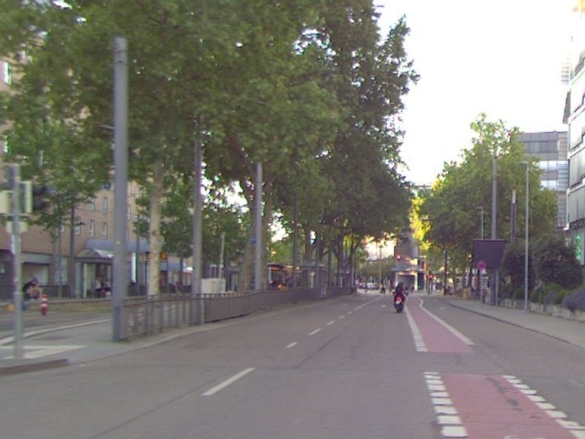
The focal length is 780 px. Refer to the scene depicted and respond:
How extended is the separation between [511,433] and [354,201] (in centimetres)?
6075

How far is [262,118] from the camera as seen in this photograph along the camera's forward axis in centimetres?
2044

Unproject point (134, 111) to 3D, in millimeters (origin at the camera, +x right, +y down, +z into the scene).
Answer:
(-3751, -2499, 20551)

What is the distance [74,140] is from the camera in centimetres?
1985

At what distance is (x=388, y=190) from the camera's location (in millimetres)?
74109

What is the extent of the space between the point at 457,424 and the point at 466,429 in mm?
270

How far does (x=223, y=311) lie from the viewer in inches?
1118

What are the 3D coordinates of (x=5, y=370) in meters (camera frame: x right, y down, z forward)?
(-4.09, 2.15, 12.14)

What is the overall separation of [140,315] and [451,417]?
12618 mm

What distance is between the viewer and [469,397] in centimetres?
974

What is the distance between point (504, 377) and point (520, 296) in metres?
40.5

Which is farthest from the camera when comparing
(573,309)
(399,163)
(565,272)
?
(399,163)

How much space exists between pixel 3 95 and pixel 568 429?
1674 centimetres

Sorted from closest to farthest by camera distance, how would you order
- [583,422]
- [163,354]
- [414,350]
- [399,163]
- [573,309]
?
[583,422]
[163,354]
[414,350]
[573,309]
[399,163]

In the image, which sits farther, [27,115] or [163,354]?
[27,115]

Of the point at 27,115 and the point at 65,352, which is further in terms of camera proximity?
the point at 27,115

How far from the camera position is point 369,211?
6958cm

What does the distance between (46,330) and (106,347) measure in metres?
4.37

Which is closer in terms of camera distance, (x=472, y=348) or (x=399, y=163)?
(x=472, y=348)

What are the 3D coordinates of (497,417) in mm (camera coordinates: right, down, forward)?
(2297, 2133, 8385)

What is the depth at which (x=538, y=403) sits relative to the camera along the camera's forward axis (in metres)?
9.41

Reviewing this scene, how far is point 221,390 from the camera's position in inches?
399

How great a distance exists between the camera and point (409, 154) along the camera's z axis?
74580mm
